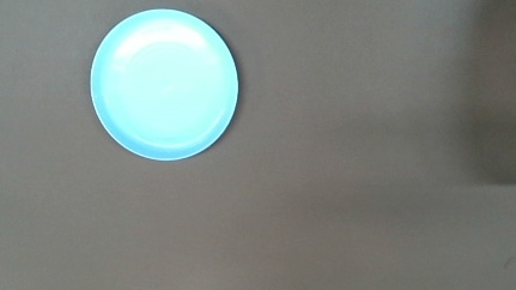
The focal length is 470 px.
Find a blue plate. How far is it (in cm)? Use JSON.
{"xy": [164, 76], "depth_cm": 58.1}
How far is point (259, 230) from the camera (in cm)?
62.6
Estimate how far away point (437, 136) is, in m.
0.584
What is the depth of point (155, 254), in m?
0.643
